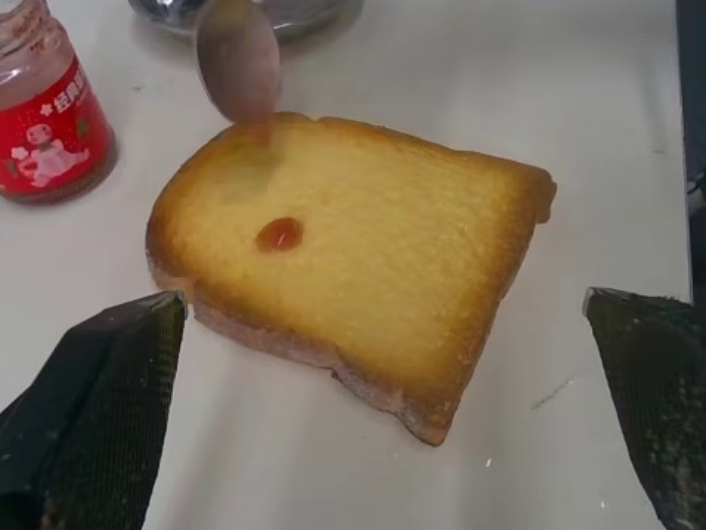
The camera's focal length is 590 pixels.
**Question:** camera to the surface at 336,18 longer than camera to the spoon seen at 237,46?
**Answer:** Yes

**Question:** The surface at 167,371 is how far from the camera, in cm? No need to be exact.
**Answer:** 9 centimetres

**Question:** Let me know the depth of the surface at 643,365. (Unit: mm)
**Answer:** 86 millimetres

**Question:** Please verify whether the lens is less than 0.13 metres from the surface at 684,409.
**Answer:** Yes

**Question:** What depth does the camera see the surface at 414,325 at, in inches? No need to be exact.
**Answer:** 7 inches

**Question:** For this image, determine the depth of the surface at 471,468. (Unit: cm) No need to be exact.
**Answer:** 17 centimetres

